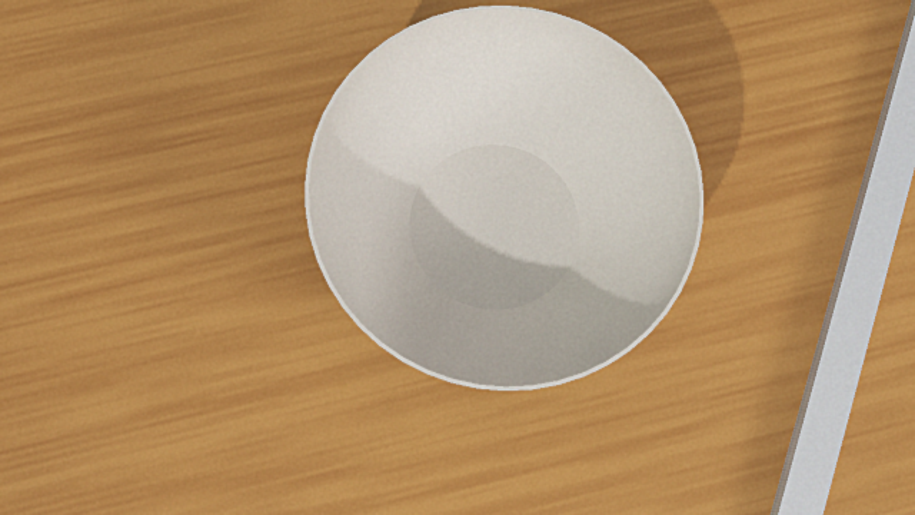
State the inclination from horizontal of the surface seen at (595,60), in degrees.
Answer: 67
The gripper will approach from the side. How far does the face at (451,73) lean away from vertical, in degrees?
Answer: 37
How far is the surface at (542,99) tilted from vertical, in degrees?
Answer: 43
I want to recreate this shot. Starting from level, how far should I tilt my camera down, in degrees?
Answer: 77
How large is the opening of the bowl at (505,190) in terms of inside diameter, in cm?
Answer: 11
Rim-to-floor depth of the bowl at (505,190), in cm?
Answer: 4
